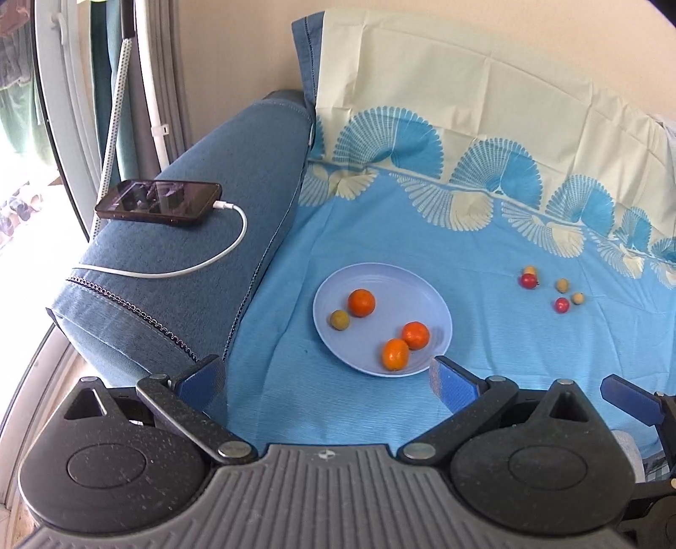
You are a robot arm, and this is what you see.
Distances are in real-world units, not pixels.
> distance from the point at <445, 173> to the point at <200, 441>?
74.9 cm.
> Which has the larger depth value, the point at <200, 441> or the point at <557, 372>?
The point at <557, 372>.
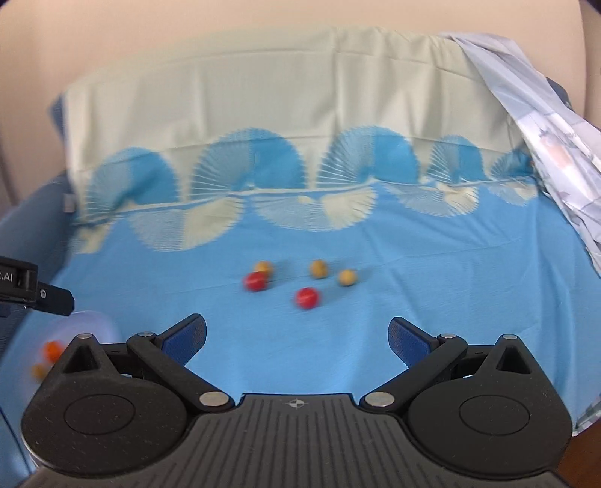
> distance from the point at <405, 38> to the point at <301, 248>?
62.0 cm.
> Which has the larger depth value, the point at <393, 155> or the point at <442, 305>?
The point at <393, 155>.
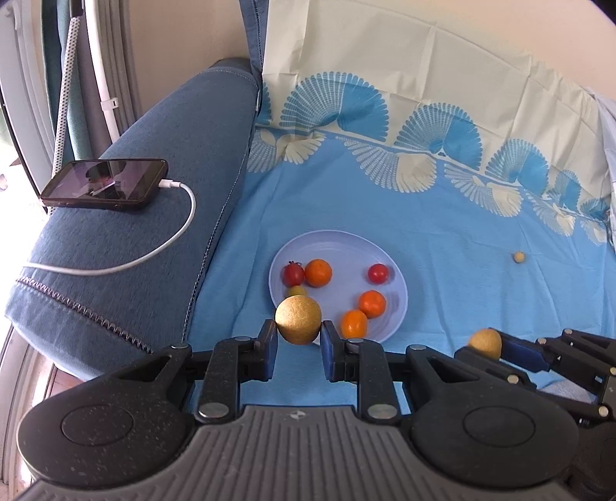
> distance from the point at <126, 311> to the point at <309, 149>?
50.0 cm.
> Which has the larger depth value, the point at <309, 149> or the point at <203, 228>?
The point at <309, 149>.
